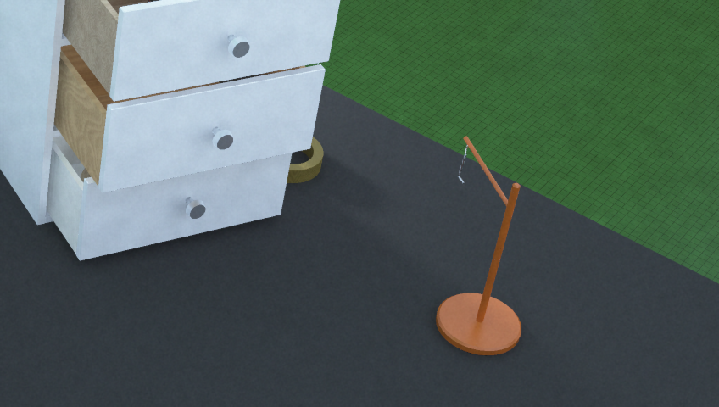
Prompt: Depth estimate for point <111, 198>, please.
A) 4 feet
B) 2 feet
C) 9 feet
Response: C

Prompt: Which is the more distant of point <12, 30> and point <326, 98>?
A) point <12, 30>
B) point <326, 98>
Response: B

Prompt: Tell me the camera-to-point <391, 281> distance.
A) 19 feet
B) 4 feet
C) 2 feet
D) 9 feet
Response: D

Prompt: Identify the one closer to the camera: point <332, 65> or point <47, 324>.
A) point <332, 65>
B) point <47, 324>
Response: B

